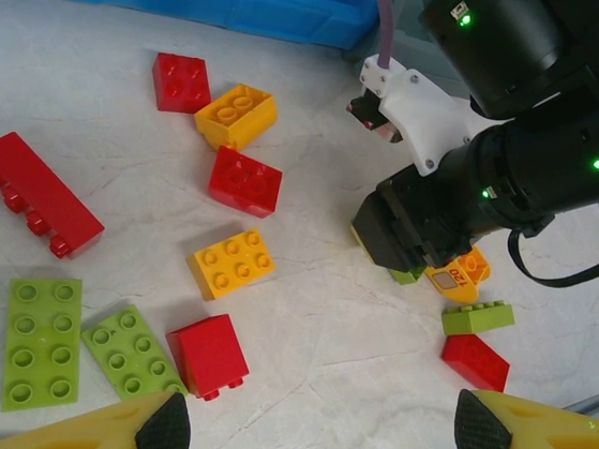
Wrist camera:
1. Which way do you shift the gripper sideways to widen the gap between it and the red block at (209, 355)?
right
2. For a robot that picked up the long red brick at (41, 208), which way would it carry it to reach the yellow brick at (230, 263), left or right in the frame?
right
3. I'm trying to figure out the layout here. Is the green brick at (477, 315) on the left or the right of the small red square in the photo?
right
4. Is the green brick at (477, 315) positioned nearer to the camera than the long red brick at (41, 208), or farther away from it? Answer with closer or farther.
farther
